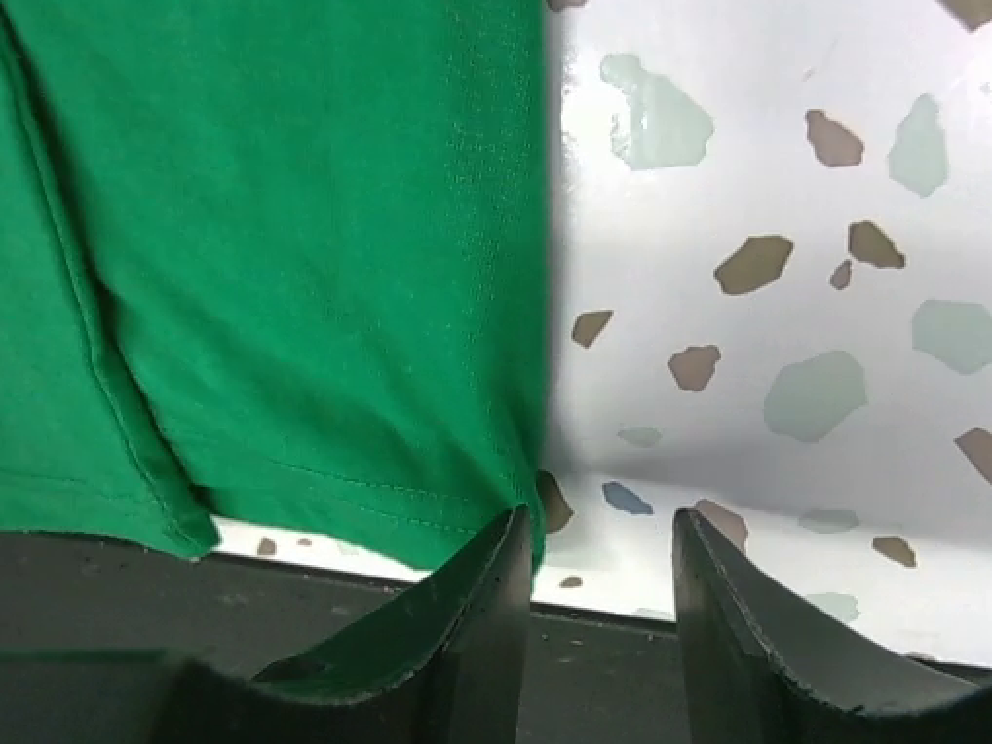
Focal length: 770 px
approach-axis distance from fingertips to the green cloth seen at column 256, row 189 (centimetres) = 4
the green cloth lateral offset from the jaws (centimetres) = left: 6
